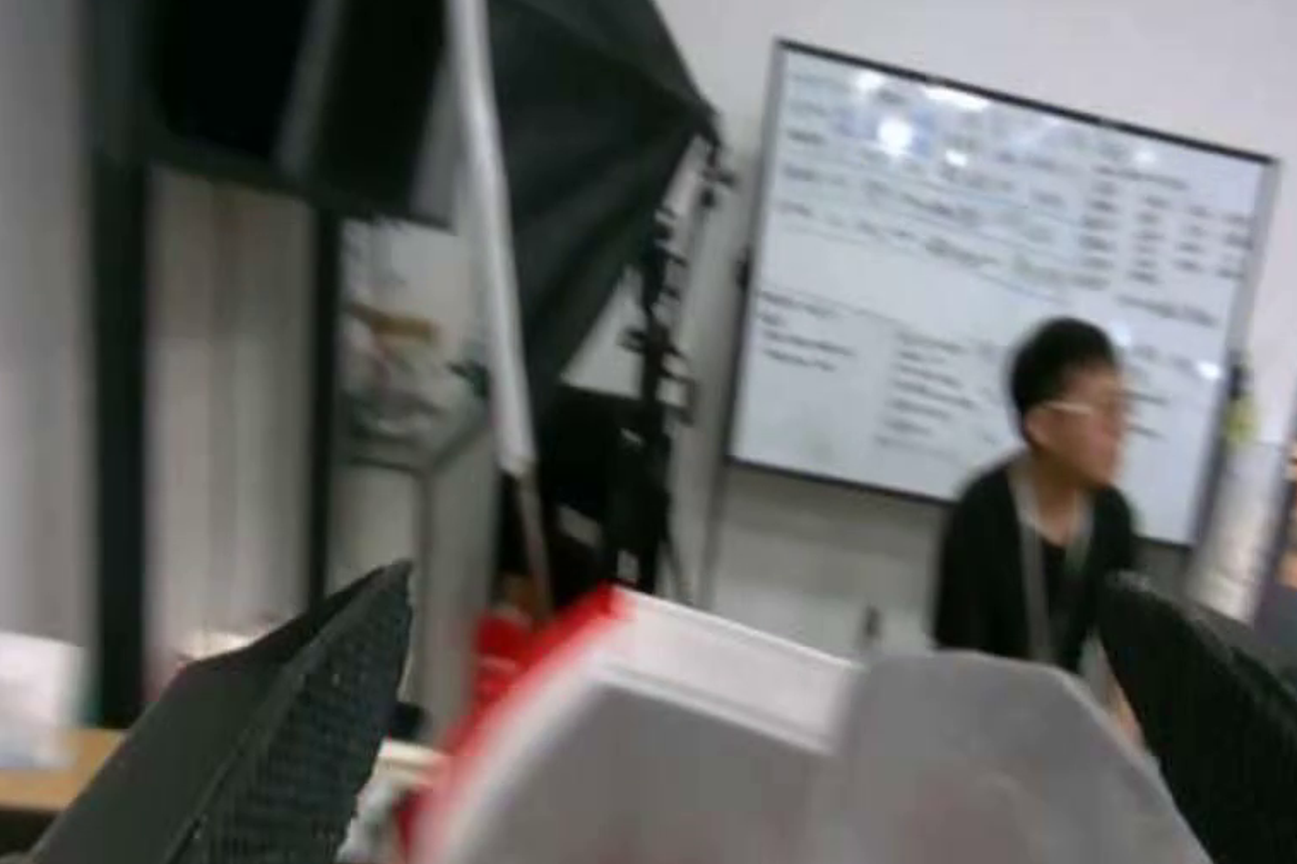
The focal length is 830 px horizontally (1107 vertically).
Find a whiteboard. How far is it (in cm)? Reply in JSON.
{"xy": [938, 214], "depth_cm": 234.4}
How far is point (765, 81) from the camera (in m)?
2.32
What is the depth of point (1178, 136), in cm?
235.9
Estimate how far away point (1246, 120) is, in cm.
239.1
